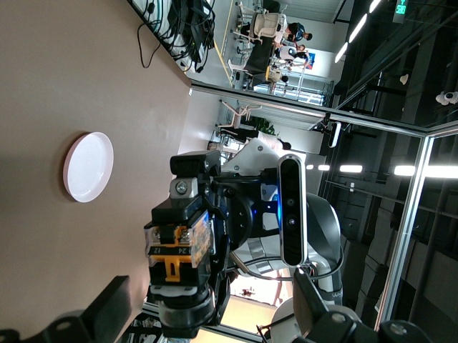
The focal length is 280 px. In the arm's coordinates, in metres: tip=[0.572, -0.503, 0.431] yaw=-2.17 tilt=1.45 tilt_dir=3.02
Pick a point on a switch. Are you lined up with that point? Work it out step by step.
Switch: at (179, 246)
Spot straight below the gripper: left of the image
Offset right in the image: about 0.018 m
Offset up in the image: about -0.040 m
Image right, in the arm's axes = (cos(yaw), sin(yaw)) = (cos(-2.17), sin(-2.17)) = (-0.564, -0.826)
Image up, in the arm's axes = (-sin(yaw), cos(yaw)) = (0.826, -0.564)
Move = offset right * image right + offset up * image up = 0.018 * (-0.564, -0.826) + (-0.040) * (0.826, -0.564) = (-0.043, 0.008) m
New position = tip + move = (0.572, -0.503) + (-0.043, 0.008) = (0.529, -0.495) m
Distance to move = sqrt((-0.043)^2 + 0.008^2) = 0.044 m
Lined up (within 0.02 m)? 0.044 >= 0.02, so no
